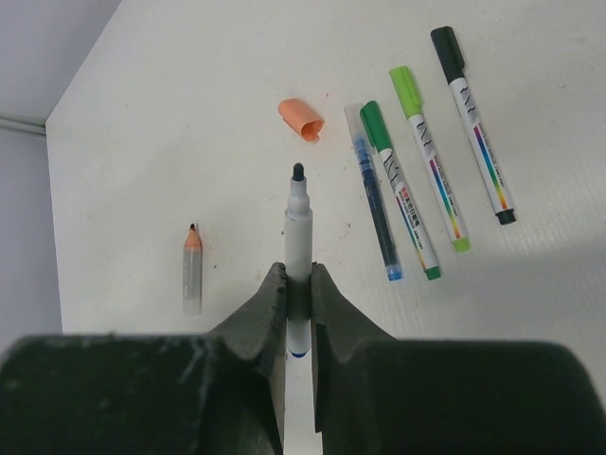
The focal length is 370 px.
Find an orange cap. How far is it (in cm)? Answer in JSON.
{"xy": [297, 114], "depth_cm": 31.2}
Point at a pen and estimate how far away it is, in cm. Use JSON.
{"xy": [442, 37], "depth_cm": 24.5}
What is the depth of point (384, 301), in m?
0.276
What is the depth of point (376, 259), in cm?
28.2
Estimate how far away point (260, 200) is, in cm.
36.4
